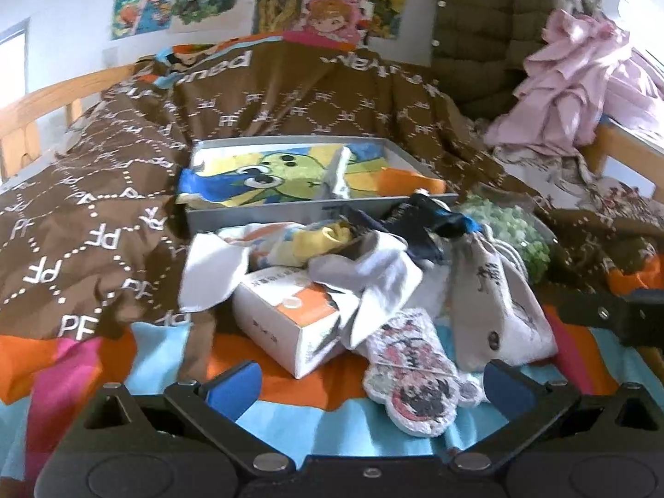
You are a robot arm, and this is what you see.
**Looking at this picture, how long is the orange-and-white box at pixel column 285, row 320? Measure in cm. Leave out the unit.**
8.8

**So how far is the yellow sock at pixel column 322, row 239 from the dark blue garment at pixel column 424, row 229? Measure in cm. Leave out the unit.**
8.6

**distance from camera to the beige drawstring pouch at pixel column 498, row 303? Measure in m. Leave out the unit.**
0.255

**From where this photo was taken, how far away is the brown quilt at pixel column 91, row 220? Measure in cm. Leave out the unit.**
24.5

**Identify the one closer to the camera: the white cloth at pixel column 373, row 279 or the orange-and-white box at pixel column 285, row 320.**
orange-and-white box

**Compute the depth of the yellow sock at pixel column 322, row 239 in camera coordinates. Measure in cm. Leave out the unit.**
26.1

